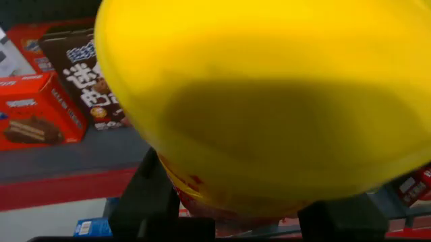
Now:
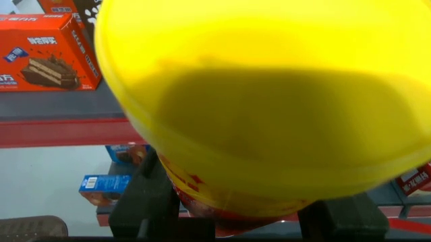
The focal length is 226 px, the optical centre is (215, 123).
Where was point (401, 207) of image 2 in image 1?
[404, 219]
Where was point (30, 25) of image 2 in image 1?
[8, 89]
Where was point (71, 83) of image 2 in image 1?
[55, 138]
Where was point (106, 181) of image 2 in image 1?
[101, 225]
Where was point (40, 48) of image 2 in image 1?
[20, 110]
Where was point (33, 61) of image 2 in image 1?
[14, 122]
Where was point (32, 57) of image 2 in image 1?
[12, 119]
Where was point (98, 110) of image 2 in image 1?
[83, 164]
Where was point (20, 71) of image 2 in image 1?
[2, 132]
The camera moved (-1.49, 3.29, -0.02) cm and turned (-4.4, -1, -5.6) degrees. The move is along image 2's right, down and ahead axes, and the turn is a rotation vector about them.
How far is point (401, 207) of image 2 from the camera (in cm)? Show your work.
Same point in image 1: (404, 219)
Lens distortion: small
Without the rotation = (404, 219) rotated by (4.4, 1, 5.6) degrees = (395, 218)
Shift in y = 218 − 207 = 11 px
Pixels from centre = 218 − 123 = 95 px
Depth = (focal length × move down − pixels from centre × move ahead) ÷ shift = (226 × 3.29 − 95 × (-0.02)) ÷ 11 = (743.54 − (-1.9)) ÷ 11 = 745.44 ÷ 11 = 67.8 cm
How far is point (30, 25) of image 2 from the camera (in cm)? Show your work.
Same point in image 1: (8, 89)
Lens distortion: small
Without the rotation = (8, 89) rotated by (4.4, 1, 5.6) degrees = (17, 52)
Shift in y = 52 − 25 = 27 px
Pixels from centre = 52 − 123 = -71 px
Depth = (focal length × move down − pixels from centre × move ahead) ÷ shift = (226 × 3.29 − (-71) × (-0.02)) ÷ 27 = (743.54 − 1.42) ÷ 27 = 742.12 ÷ 27 = 27.5 cm
